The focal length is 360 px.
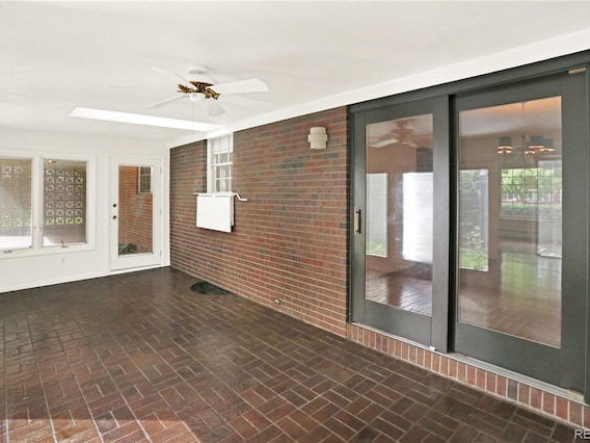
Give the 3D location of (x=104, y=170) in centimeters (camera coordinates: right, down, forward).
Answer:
(-323, -87, 628)

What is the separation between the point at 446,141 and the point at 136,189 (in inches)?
221

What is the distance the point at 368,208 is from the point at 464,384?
168 centimetres

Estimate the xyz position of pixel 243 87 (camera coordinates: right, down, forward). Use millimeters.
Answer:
(-367, -960, 2611)

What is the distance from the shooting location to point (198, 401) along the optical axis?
8.36 ft

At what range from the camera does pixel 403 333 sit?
3.18 m

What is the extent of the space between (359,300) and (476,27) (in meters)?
2.44

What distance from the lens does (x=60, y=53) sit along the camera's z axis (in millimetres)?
2683

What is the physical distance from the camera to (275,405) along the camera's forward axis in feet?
8.17

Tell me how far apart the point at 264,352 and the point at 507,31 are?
307 cm

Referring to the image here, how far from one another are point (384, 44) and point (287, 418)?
255 cm

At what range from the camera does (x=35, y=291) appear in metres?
5.45

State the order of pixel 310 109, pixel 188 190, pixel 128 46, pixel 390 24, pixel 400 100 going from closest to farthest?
1. pixel 390 24
2. pixel 128 46
3. pixel 400 100
4. pixel 310 109
5. pixel 188 190

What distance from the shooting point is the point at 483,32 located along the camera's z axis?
221cm

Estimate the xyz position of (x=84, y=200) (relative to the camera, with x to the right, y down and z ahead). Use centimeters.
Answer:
(-350, -36, 617)

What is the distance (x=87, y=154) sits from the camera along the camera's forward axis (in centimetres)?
612

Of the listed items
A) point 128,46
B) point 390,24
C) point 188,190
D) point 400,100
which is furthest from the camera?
point 188,190

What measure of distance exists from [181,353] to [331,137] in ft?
8.29

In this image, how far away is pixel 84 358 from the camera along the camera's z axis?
3241mm

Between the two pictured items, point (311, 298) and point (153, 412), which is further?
point (311, 298)

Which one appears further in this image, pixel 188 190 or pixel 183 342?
pixel 188 190

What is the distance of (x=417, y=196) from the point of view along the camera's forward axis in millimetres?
3126

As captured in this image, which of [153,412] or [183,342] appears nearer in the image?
[153,412]
